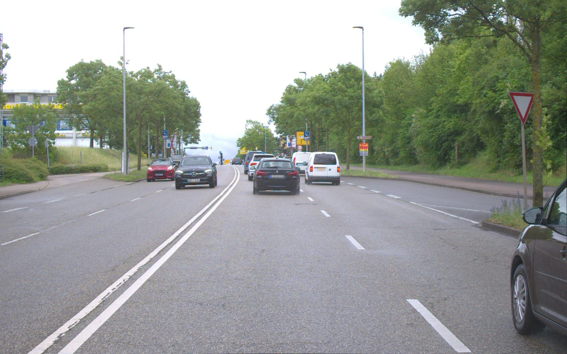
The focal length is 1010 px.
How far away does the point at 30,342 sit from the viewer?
8468mm

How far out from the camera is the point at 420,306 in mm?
10626

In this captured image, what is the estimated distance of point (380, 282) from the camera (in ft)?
40.8

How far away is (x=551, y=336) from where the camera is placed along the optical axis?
799cm

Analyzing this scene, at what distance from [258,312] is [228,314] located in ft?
0.99

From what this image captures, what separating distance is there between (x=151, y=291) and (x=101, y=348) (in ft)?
11.4

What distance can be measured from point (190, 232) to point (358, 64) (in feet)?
184

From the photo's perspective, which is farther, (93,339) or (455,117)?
(455,117)

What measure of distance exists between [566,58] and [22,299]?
132ft

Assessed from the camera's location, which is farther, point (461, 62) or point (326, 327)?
point (461, 62)

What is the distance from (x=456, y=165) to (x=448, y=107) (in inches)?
157

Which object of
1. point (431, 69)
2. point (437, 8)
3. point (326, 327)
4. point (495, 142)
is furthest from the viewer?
point (431, 69)

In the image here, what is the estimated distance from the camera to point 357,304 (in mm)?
10803

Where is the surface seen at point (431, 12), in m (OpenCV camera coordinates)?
(3.20, -3.44, 21.71)

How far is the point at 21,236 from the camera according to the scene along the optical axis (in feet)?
67.6

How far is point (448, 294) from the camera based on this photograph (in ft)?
38.7

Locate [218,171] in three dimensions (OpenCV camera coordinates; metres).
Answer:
(-3.09, -0.10, 49.40)

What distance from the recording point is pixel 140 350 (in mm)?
8080

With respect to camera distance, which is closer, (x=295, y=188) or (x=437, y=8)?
(x=437, y=8)

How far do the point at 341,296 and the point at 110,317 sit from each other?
8.98ft

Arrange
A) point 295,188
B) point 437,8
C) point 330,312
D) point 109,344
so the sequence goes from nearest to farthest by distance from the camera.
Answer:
point 109,344, point 330,312, point 437,8, point 295,188

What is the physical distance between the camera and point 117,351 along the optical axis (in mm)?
8072

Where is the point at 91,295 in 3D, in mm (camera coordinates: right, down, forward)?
(-2173, 1384, 11566)
